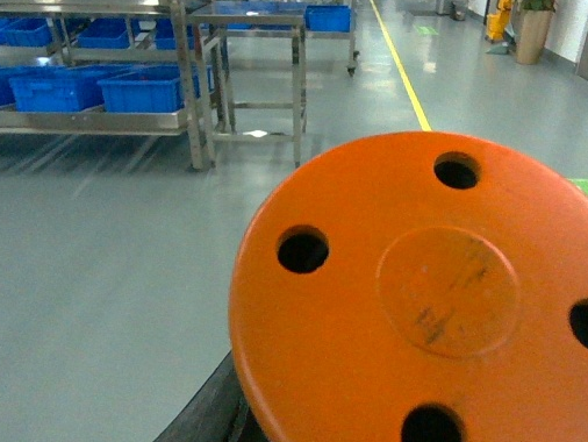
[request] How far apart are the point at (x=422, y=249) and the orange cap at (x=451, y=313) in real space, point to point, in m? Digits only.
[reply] 0.012
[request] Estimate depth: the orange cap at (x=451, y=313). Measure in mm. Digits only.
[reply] 75
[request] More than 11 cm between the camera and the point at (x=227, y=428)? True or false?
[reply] False.
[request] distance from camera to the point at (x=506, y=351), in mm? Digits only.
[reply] 72
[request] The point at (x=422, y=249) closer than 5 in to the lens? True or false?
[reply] True.
